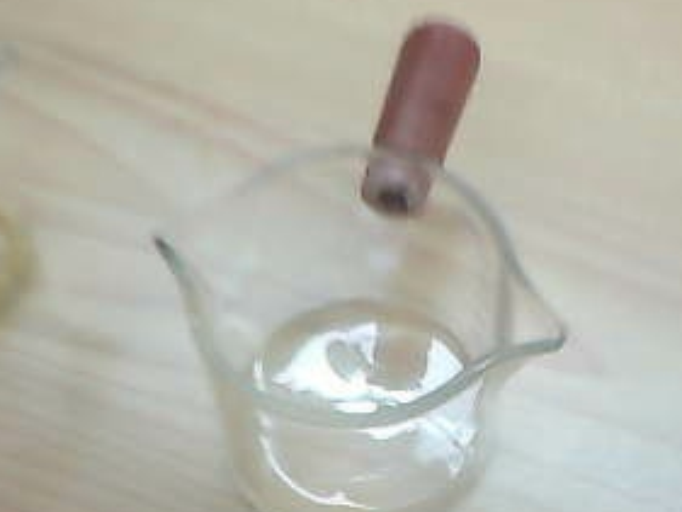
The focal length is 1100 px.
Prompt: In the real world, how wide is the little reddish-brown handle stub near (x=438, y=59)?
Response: 0.6 inches

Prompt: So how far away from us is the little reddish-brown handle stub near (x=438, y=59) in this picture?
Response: 9.6 inches

